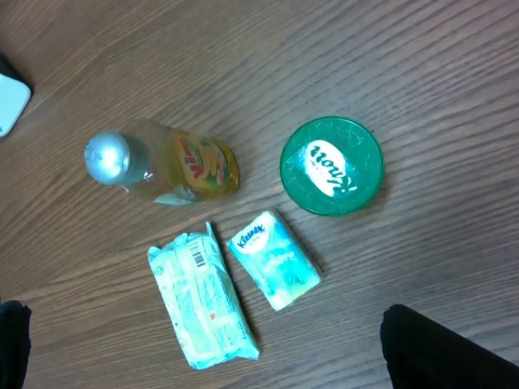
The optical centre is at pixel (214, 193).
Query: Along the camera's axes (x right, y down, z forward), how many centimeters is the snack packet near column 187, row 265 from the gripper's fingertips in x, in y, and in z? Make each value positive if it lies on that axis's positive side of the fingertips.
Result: (-2.6, 3.4, 24.1)
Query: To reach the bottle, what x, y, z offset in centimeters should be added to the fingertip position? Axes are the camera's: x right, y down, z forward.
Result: (-2.7, -5.2, 13.5)
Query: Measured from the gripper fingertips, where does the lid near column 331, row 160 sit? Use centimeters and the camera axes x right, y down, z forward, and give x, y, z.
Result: (7.4, -5.6, 12.8)
